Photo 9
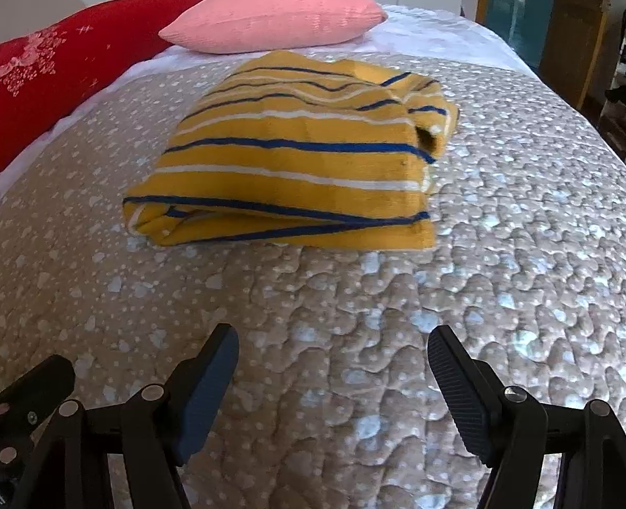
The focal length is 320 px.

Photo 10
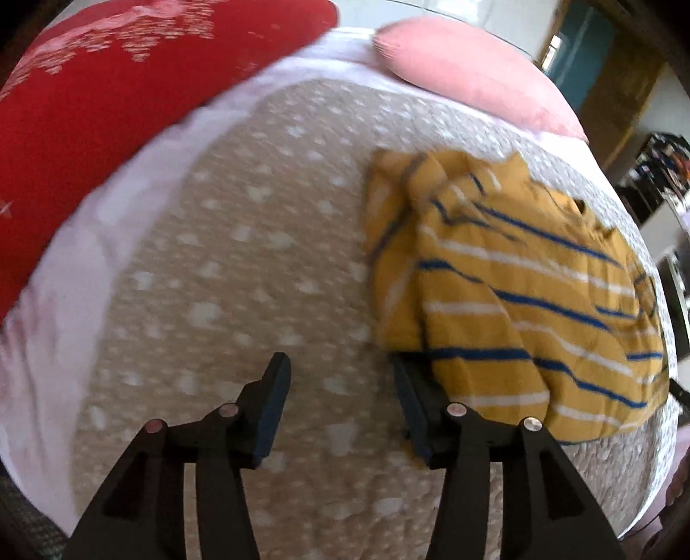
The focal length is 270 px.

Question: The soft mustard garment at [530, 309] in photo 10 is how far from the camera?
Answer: The camera is 4.4 inches from the soft mustard garment at [530, 309] in photo 10.

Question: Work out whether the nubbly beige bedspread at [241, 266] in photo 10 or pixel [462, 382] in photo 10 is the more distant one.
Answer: The farther one is the nubbly beige bedspread at [241, 266] in photo 10.

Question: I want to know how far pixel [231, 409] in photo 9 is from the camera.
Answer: Estimated at 5.3 inches.

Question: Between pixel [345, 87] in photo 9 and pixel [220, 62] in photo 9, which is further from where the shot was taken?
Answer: That would be pixel [220, 62] in photo 9.

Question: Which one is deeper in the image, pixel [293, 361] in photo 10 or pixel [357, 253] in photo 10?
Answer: It would be pixel [357, 253] in photo 10.

